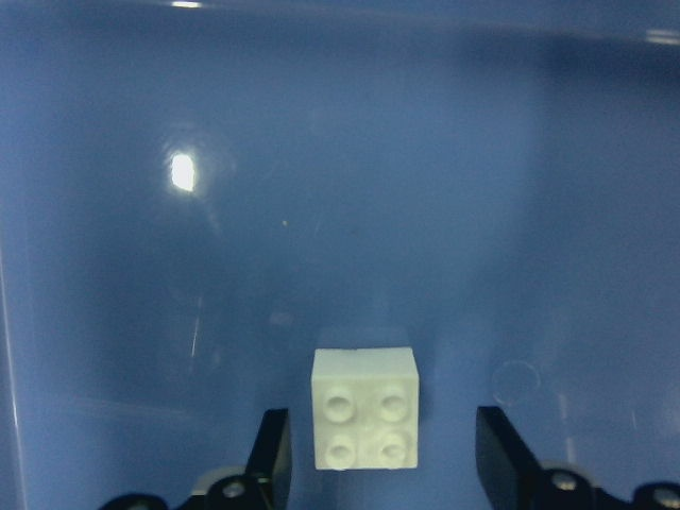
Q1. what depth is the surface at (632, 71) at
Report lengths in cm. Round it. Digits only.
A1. 16

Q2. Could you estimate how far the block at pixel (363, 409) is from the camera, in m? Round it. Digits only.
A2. 0.17

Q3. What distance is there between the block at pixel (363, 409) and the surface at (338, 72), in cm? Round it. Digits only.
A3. 11

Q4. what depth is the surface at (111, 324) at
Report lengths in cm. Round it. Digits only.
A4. 18

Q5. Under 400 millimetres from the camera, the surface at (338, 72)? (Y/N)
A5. Y.

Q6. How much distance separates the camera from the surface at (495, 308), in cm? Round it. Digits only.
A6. 18

